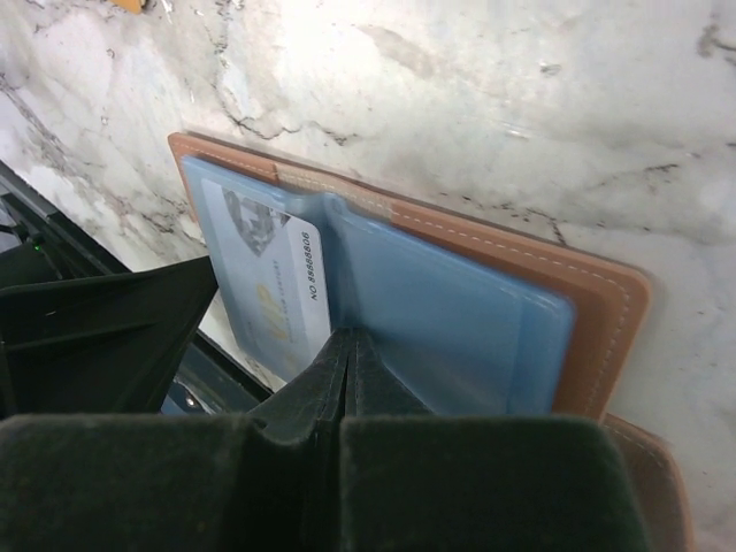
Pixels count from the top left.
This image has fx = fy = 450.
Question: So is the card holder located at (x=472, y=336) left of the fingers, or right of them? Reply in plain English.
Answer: From the hand's current position, the card holder located at (x=472, y=336) is to the right.

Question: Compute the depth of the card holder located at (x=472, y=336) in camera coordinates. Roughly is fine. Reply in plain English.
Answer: The camera's distance to the card holder located at (x=472, y=336) comes out to 11 cm.

